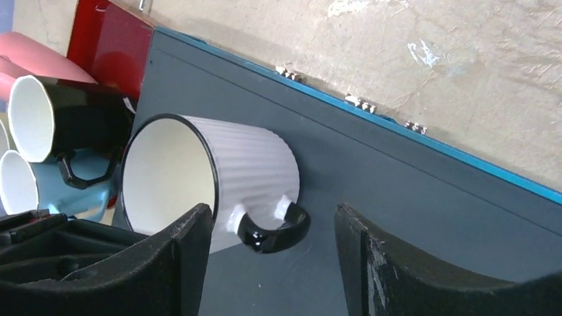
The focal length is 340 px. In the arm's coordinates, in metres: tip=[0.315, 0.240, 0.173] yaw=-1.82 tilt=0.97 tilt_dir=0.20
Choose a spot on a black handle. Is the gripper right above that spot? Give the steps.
Black handle: at (266, 241)
Where the gripper would land: (357, 187)
Error right in the picture ≈ -0.018 m
Error up in the picture ≈ -0.022 m
Picture right, in the arm's axes = (cos(yaw), sin(yaw)) = (cos(-1.82), sin(-1.82)) = (-0.247, -0.969)
Picture up, in the arm's axes = (-sin(yaw), cos(yaw)) = (0.969, -0.247)
Move = error right · picture right + error up · picture up = -0.018 · (-0.247, -0.969) + (-0.022) · (0.969, -0.247) = (-0.017, 0.023) m
New position = tip + move = (0.315, 0.240) + (-0.017, 0.023) = (0.298, 0.263) m
Length of the move = √((-0.017)² + 0.023²) = 0.029 m
Lined up (within 0.02 m)? 0.029 ≥ 0.02, so no
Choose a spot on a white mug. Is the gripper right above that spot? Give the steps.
White mug: at (217, 163)
Where the gripper would land: (357, 187)
Error right in the picture ≈ -0.045 m
Error up in the picture ≈ 0.018 m
Picture right, in the arm's axes = (cos(yaw), sin(yaw)) = (cos(-1.82), sin(-1.82)) = (-0.247, -0.969)
Picture up, in the arm's axes = (-sin(yaw), cos(yaw)) = (0.969, -0.247)
Move = error right · picture right + error up · picture up = -0.045 · (-0.247, -0.969) + 0.018 · (0.969, -0.247) = (0.029, 0.039) m
New position = tip + move = (0.315, 0.240) + (0.029, 0.039) = (0.344, 0.279) m
Length of the move = √(0.029² + 0.039²) = 0.049 m
Lined up (within 0.02 m)? 0.049 ≥ 0.02, so no
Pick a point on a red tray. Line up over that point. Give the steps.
Red tray: at (110, 37)
Where the gripper would land: (357, 187)
Error right in the picture ≈ -0.324 m
Error up in the picture ≈ 0.168 m
Picture right, in the arm's axes = (cos(yaw), sin(yaw)) = (cos(-1.82), sin(-1.82)) = (-0.247, -0.969)
Picture up, in the arm's axes = (-sin(yaw), cos(yaw)) = (0.969, -0.247)
Move = error right · picture right + error up · picture up = -0.324 · (-0.247, -0.969) + 0.168 · (0.969, -0.247) = (0.243, 0.272) m
New position = tip + move = (0.315, 0.240) + (0.243, 0.272) = (0.558, 0.512) m
Length of the move = √(0.243² + 0.272²) = 0.365 m
Lined up to begin with (within 0.02 m)? 0.365 ≥ 0.02, so no
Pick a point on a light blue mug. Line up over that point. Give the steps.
Light blue mug: at (34, 188)
Where the gripper would land: (357, 187)
Error right in the picture ≈ -0.320 m
Error up in the picture ≈ -0.012 m
Picture right, in the arm's axes = (cos(yaw), sin(yaw)) = (cos(-1.82), sin(-1.82)) = (-0.247, -0.969)
Picture up, in the arm's axes = (-sin(yaw), cos(yaw)) = (0.969, -0.247)
Move = error right · picture right + error up · picture up = -0.320 · (-0.247, -0.969) + (-0.012) · (0.969, -0.247) = (0.067, 0.313) m
New position = tip + move = (0.315, 0.240) + (0.067, 0.313) = (0.382, 0.553) m
Length of the move = √(0.067² + 0.313²) = 0.320 m
Lined up to begin with (within 0.02 m)? 0.320 ≥ 0.02, so no
